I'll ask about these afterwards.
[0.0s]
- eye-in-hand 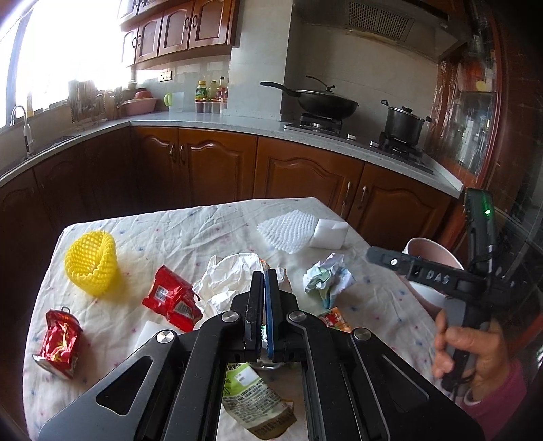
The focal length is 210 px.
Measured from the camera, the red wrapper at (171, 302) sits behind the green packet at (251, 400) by 0.074 m.
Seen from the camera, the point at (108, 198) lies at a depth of 1.053 m.
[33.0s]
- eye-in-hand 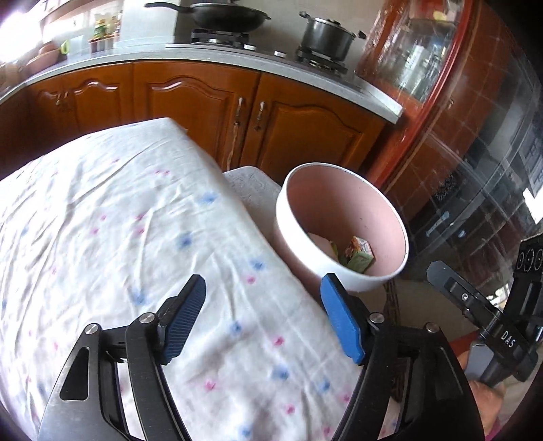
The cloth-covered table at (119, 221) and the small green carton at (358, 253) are 0.331 m apart.
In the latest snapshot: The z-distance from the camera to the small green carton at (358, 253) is 0.304 m.
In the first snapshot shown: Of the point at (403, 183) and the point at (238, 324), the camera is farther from the point at (403, 183).
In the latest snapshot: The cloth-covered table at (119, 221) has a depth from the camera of 0.186 m.
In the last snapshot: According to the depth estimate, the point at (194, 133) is 0.682 m from the camera.
